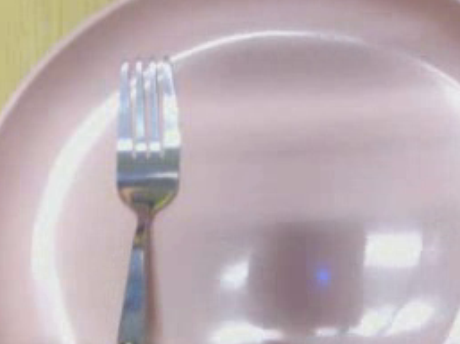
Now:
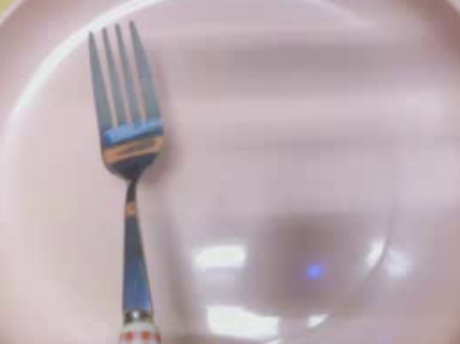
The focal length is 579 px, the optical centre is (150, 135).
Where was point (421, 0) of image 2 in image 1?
out of view
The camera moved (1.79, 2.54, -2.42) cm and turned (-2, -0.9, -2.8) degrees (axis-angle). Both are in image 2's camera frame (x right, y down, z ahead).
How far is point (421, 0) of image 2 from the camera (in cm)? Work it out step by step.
Match in image 1: out of view, so can't triangulate
Depth ~ 19.3 cm
